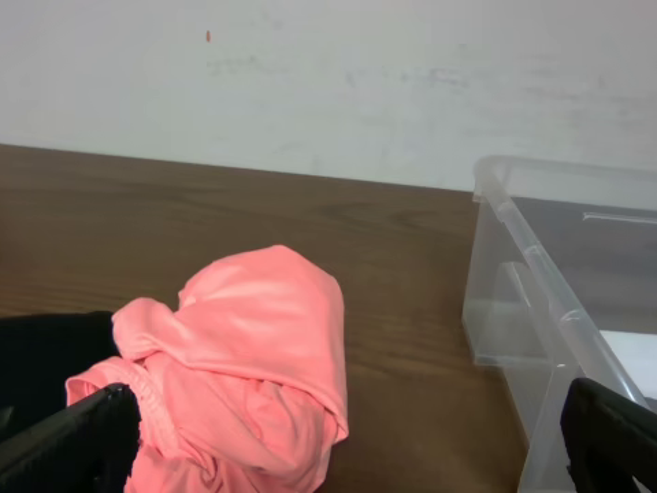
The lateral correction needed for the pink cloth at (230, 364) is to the left.
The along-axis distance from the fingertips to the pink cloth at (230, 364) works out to 12.6cm.
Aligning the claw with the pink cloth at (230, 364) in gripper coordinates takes 6.3cm to the left and 9.9cm down.
